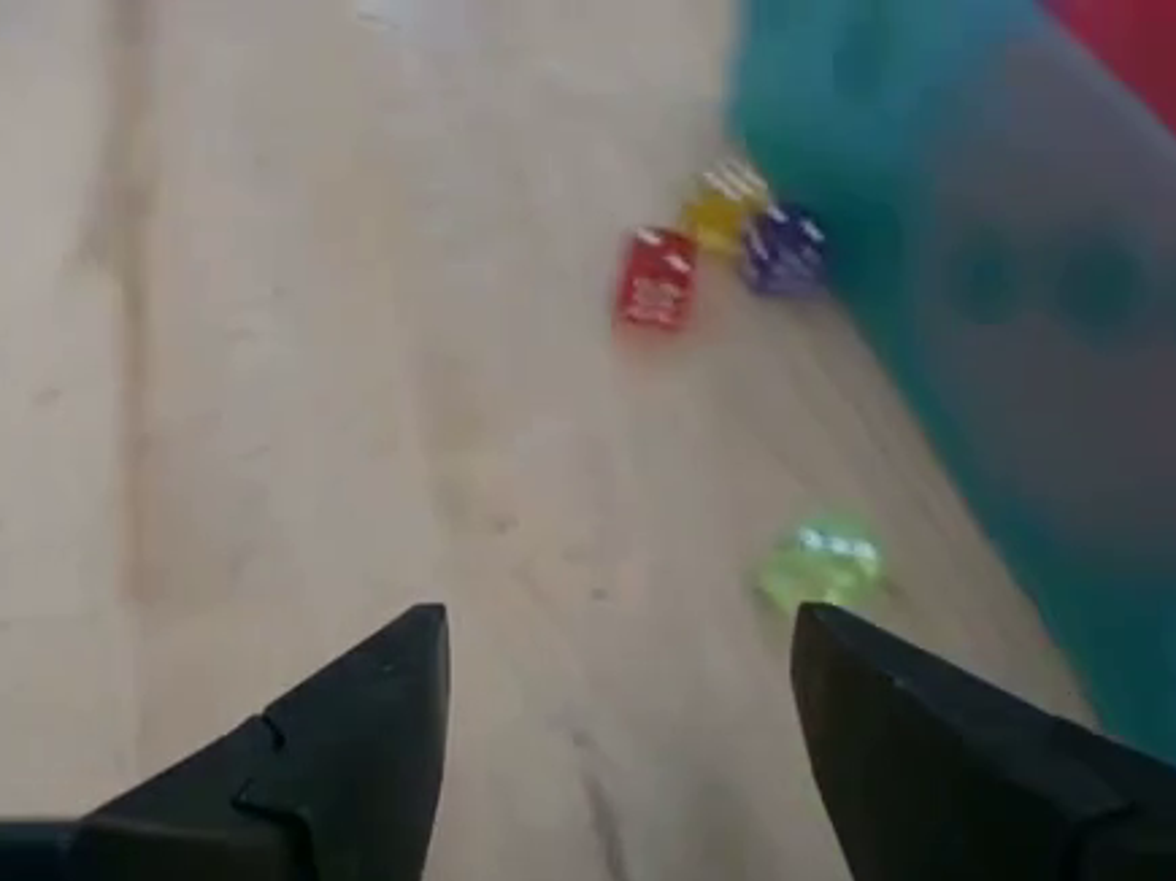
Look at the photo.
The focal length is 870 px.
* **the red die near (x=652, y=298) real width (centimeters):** 1.3
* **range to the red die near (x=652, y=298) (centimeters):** 17.2
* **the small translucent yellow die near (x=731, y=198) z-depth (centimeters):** 18.8
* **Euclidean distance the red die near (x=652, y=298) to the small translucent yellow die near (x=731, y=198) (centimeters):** 3.6
